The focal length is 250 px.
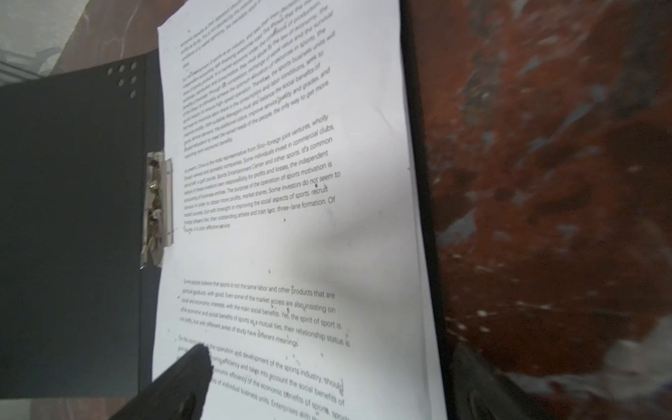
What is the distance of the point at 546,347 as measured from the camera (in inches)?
3.34

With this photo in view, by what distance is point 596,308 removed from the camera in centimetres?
7.9

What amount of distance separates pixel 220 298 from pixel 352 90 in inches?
5.71

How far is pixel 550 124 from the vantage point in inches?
3.47

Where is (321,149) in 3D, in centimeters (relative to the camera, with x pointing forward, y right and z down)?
(12.8, -0.8, -2.9)

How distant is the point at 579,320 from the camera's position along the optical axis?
8.1cm

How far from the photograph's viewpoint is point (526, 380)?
0.087 m

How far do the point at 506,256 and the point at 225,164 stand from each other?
0.163 meters

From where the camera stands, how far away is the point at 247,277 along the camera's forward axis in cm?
15.1

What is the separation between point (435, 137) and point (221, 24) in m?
0.177

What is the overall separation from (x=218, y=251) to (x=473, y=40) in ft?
0.574

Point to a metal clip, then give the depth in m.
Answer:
(158, 205), 0.206 m

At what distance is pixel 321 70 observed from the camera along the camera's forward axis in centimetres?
13.2

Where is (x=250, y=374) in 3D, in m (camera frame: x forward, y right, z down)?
(0.145, -0.051, 0.092)

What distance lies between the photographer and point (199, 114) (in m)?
0.189

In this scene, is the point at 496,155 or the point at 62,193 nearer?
the point at 496,155

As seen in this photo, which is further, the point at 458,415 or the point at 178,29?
the point at 178,29
